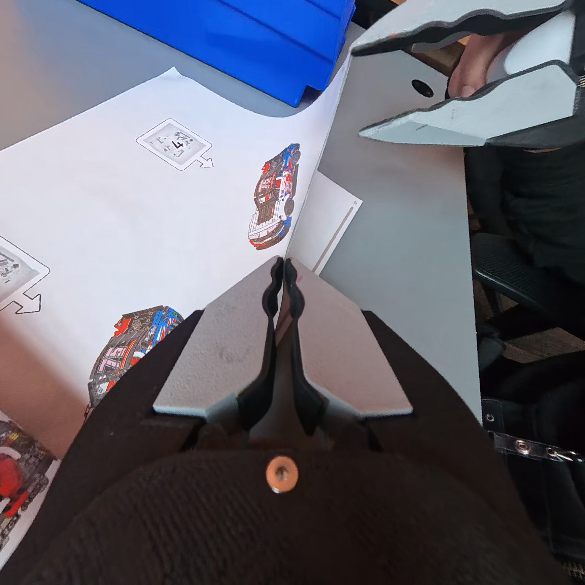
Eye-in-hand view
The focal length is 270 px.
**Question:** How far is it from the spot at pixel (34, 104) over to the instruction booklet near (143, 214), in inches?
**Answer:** 4.2 inches.

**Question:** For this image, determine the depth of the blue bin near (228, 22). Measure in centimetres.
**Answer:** 20.8 centimetres.

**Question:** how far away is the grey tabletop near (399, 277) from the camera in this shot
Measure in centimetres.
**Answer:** 21.9 centimetres.

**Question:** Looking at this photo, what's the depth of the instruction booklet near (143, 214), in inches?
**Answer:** 6.4 inches.

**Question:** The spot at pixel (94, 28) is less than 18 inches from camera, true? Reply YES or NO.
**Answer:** YES.

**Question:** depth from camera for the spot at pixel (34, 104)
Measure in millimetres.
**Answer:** 169 millimetres.

